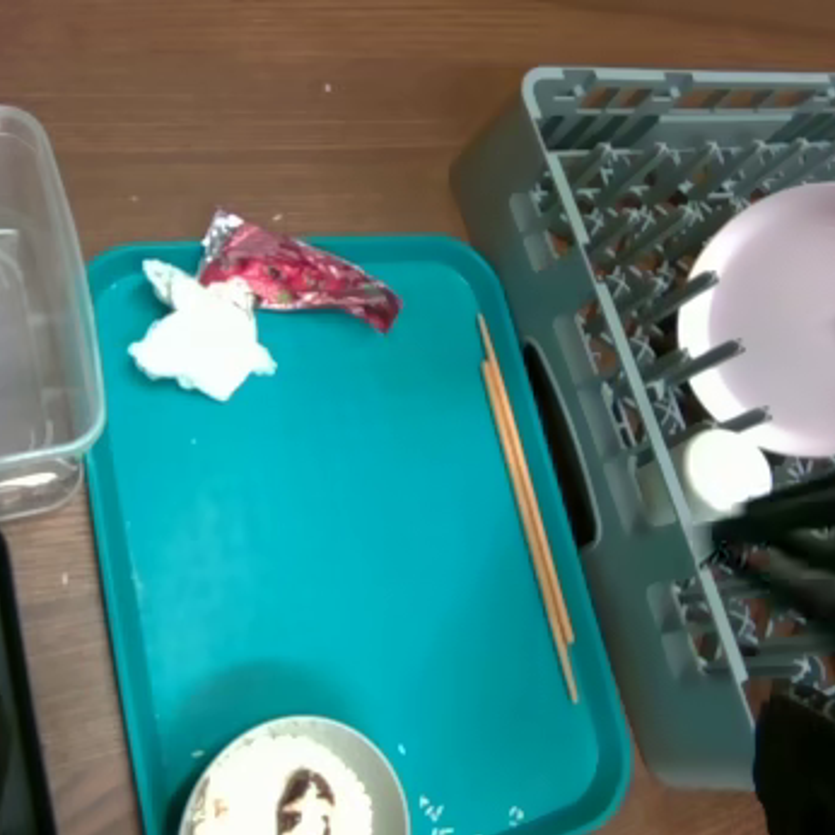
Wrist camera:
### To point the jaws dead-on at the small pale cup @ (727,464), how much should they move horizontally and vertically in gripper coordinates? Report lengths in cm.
right 20.9 cm / down 15.4 cm

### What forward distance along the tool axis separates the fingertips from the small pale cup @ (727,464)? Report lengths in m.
0.353 m

